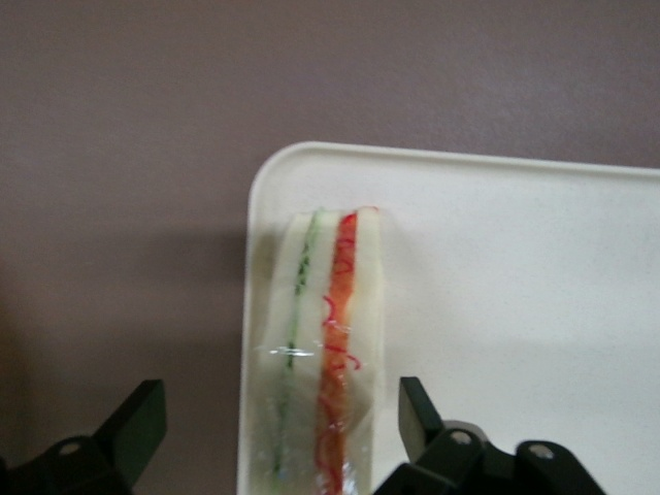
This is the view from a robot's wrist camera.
How far into the scene is point 200,365, counting from the camera? 24.6 cm
Point 283,319 to point 476,365, how far? 11.7 cm
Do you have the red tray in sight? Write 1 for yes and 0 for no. 0
What's the depth of the cream tray located at 516,268 in this frame? 21.2 cm
